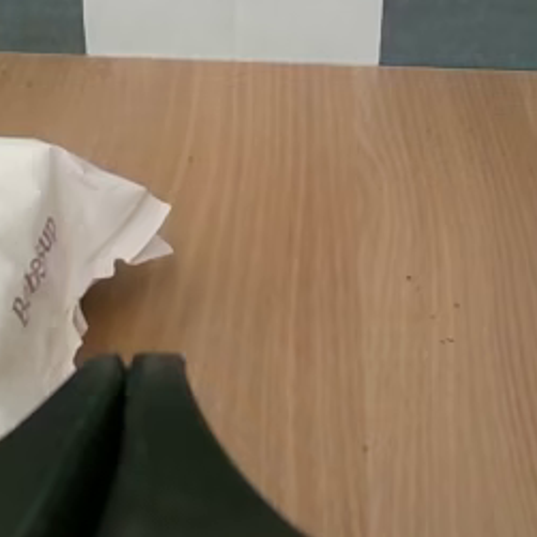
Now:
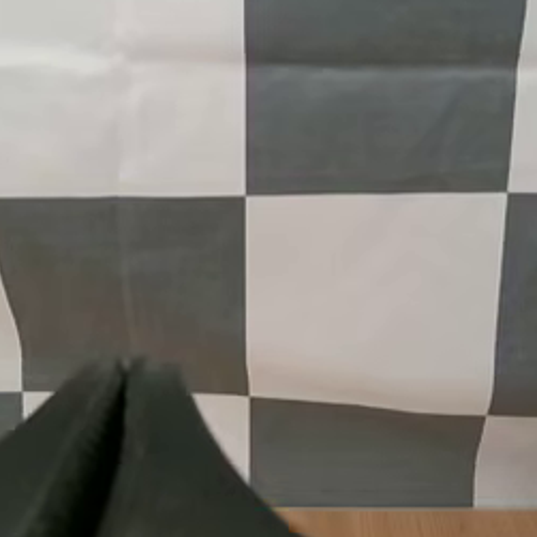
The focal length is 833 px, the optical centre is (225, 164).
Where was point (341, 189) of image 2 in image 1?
out of view
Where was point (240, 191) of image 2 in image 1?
out of view
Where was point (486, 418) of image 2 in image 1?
out of view
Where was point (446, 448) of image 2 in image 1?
out of view
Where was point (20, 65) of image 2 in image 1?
out of view
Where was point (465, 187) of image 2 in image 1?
out of view
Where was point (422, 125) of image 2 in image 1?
out of view
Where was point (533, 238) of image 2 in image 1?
out of view
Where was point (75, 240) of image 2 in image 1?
out of view
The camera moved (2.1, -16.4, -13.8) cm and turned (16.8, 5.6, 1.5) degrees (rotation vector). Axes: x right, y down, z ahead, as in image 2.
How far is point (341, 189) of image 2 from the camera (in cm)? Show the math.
In image 1: out of view, so can't triangulate
Estimated depth ≈ 50.0 cm
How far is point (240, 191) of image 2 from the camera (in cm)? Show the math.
In image 1: out of view, so can't triangulate
Estimated depth ≈ 50.1 cm
